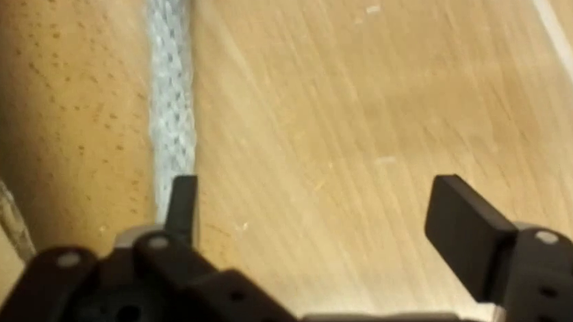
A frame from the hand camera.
Of the spot at (11, 294) and the spot at (51, 142), the one nearer the lens is the spot at (11, 294).
From the viewpoint of this photo, the spot at (476, 6) is 19 cm away.
Measured point to point, the spot at (439, 262) and the spot at (228, 144) are 10 cm apart.
The spot at (422, 270) appears at a camera distance of 22 cm.
The spot at (228, 144) has a depth from the camera of 21 cm.
The depth of the spot at (96, 178) is 22 cm.
